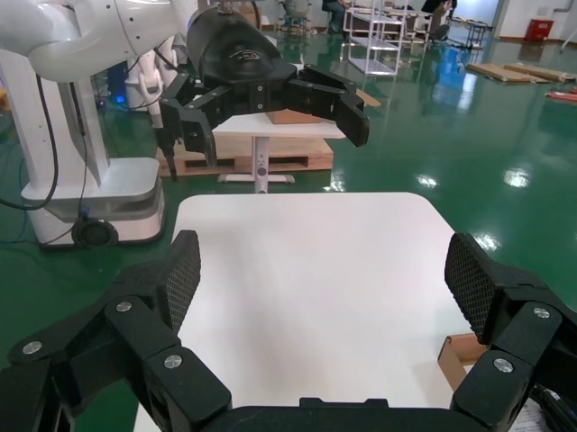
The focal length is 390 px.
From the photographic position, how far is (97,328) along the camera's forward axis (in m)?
0.10

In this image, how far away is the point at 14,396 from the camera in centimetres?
7.5

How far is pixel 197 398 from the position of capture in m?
0.07

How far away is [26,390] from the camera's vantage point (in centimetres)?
7.6
